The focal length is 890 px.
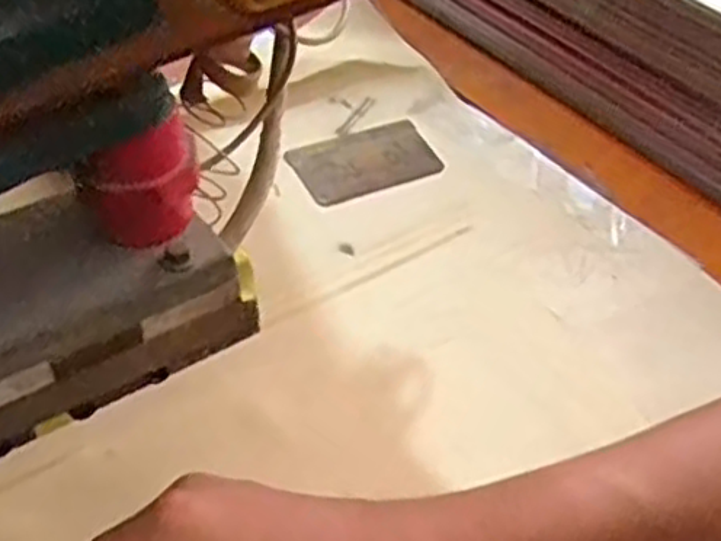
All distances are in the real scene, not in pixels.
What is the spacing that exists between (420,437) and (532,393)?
5.7 centimetres

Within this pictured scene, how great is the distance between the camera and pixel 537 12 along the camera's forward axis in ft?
1.830

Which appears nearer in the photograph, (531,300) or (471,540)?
(471,540)

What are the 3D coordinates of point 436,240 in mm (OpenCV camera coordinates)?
(40, -15, 465)

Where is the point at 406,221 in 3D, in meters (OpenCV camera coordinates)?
(0.024, -0.026, 0.474)

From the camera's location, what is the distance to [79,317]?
275mm

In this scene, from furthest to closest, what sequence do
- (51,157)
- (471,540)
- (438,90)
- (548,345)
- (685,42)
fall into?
(438,90)
(685,42)
(548,345)
(471,540)
(51,157)

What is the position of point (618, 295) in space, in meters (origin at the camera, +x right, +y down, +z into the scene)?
(0.128, 0.013, 0.444)

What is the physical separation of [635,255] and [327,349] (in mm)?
171

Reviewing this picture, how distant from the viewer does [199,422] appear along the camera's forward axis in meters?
0.381

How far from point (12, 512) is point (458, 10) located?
415mm

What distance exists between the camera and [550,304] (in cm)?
44.0

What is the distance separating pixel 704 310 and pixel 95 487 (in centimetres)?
29.3

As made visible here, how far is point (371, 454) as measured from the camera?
378mm

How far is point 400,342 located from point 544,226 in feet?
0.374

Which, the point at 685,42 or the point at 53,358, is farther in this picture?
the point at 685,42

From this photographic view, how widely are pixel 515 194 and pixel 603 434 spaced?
0.157 m

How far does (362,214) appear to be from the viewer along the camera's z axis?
477mm

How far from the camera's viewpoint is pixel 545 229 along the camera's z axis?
47.3cm

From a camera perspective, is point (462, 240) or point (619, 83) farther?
point (619, 83)

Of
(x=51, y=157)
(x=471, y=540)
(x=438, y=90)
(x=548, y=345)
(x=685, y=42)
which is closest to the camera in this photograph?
(x=51, y=157)

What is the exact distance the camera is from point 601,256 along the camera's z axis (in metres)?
0.464

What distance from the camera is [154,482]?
0.363m
